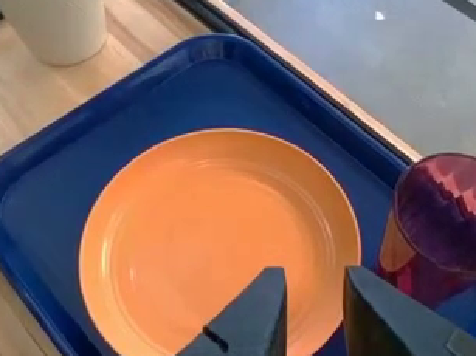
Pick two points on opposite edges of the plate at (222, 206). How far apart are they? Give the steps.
Real size ≈ 24.8 cm
Opposite edges: (79, 253), (358, 246)
Apparent size = √((358 - 79)² + (253 - 246)²) = 279 px
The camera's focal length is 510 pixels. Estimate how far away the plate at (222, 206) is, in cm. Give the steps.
Depth = focal length · real size / apparent size = 510 · 24.8 / 279 = 45.3 cm
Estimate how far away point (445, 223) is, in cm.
33.1
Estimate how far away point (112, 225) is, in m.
0.470
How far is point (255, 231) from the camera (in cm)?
48.7
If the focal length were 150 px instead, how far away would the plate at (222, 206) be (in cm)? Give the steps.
Depth = focal length · real size / apparent size = 150 · 24.8 / 279 = 13.3 cm
